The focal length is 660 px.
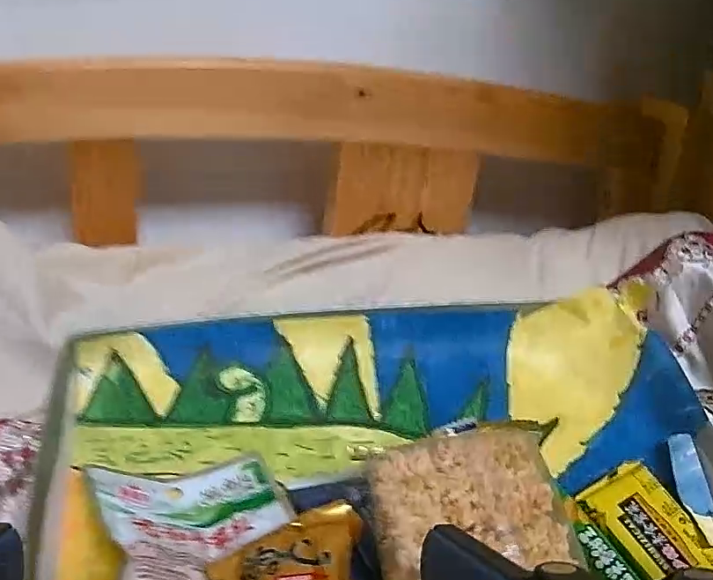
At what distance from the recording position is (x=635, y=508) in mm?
306

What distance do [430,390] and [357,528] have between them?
143 mm

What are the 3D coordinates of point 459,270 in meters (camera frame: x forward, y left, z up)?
(0.440, -0.070, 0.014)

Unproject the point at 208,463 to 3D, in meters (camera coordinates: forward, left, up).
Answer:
(0.322, 0.075, -0.089)

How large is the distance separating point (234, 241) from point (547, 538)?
1.111 feet

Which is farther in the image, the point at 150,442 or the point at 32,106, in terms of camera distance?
the point at 32,106

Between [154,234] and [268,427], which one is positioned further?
[154,234]

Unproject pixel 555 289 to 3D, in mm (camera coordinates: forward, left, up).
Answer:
(424, -134, 3)

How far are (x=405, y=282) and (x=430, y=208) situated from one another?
0.376ft

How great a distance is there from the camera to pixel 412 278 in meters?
0.427

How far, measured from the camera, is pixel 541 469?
10.25 inches

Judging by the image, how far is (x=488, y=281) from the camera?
1.415ft

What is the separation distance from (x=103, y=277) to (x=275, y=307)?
11.2 centimetres

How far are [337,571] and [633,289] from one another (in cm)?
28.0

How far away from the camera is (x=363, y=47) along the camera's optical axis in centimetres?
51.2

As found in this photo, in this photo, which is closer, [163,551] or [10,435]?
[163,551]

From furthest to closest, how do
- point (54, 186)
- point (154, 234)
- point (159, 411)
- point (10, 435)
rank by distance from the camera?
point (154, 234), point (54, 186), point (159, 411), point (10, 435)

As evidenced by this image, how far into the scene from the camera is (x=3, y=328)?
339mm

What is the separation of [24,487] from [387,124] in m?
0.347

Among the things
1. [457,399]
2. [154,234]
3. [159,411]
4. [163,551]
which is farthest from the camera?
[154,234]

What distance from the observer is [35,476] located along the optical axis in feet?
0.865

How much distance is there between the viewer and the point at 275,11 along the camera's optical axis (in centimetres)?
47.7

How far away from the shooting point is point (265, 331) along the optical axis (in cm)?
37.7
